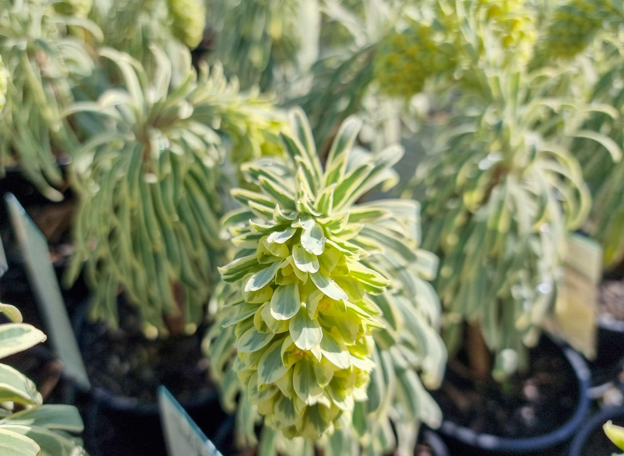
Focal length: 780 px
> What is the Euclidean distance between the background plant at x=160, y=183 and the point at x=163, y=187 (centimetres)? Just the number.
0.4
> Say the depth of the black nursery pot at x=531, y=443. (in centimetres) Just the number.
64.7
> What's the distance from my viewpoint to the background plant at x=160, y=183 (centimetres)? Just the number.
56.7
